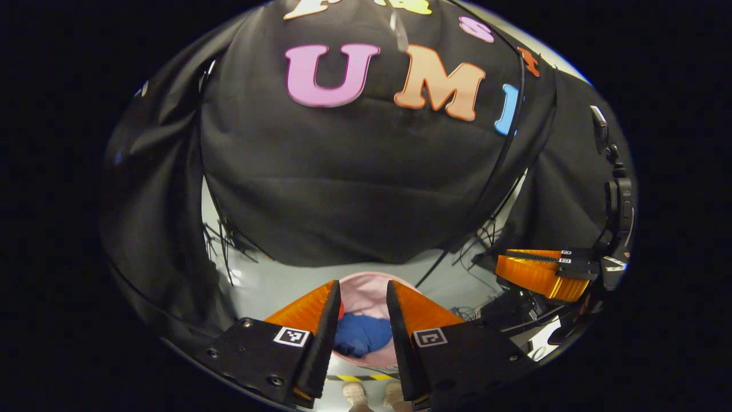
I need to know which of point (303, 175) and point (301, 312) is farther from the camera.
Answer:
I'd go with point (303, 175).
I need to know which of point (313, 73) and point (258, 265) is farther from the camera.
Answer:
I'd go with point (258, 265).
I need to know which of the grey floor at (269, 284) and point (278, 216) is farther from the camera.
Answer:
I'd go with the grey floor at (269, 284).
I need to know which of point (260, 185) and point (455, 210) is farther from the camera.
Answer:
I'd go with point (455, 210).
Can you estimate how far point (260, 185) is from the grey floor at (269, 284)?
Answer:
It's about 66.8 centimetres.
How far are point (313, 73) and point (301, 312) from each other?
Answer:
Straight line: 65.8 centimetres.
